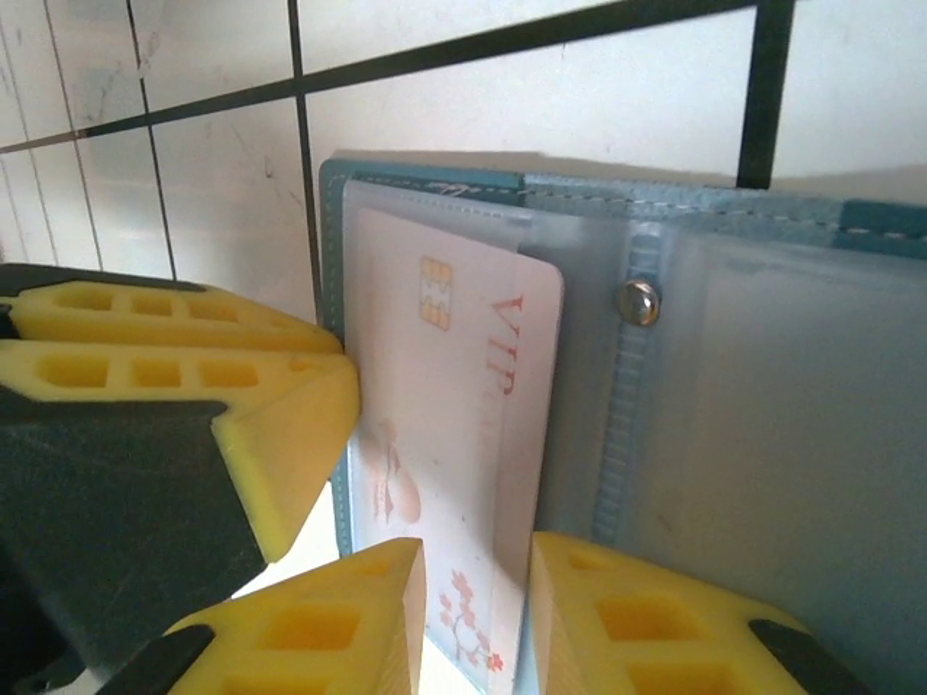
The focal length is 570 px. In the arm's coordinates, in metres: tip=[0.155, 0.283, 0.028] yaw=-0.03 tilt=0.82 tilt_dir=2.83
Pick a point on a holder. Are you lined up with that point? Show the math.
Holder: pixel (755, 435)
Spot straight below the gripper: (516, 539)
Offset right in the picture ≈ 0.034 m
Offset up in the picture ≈ 0.027 m
Picture right, in the arm's axes = (cos(yaw), sin(yaw)) = (cos(-0.03), sin(-0.03)) = (1.000, -0.030)
Picture up, in the arm's axes = (-sin(yaw), cos(yaw)) = (0.030, 1.000)
Move = offset right · picture right + offset up · picture up = 0.034 · (1.000, -0.030) + 0.027 · (0.030, 1.000) = (0.035, 0.026) m
Target = tip + move = (0.155, 0.283) + (0.035, 0.026) = (0.190, 0.309) m
Length of the move = √(0.035² + 0.026²) = 0.044 m
Lined up (within 0.02 m)? 0.044 ≥ 0.02, so no
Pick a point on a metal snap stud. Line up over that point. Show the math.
Metal snap stud: pixel (639, 301)
Spot straight below the gripper: (516, 539)
Offset right in the picture ≈ 0.018 m
Offset up in the picture ≈ 0.043 m
Picture right, in the arm's axes = (cos(yaw), sin(yaw)) = (cos(-0.03), sin(-0.03)) = (1.000, -0.030)
Picture up, in the arm's axes = (-sin(yaw), cos(yaw)) = (0.030, 1.000)
Move = offset right · picture right + offset up · picture up = 0.018 · (1.000, -0.030) + 0.043 · (0.030, 1.000) = (0.019, 0.042) m
Target = tip + move = (0.155, 0.283) + (0.019, 0.042) = (0.174, 0.325) m
Length of the move = √(0.019² + 0.042²) = 0.046 m
Lined up before the move (within 0.02 m)? 0.046 ≥ 0.02, so no
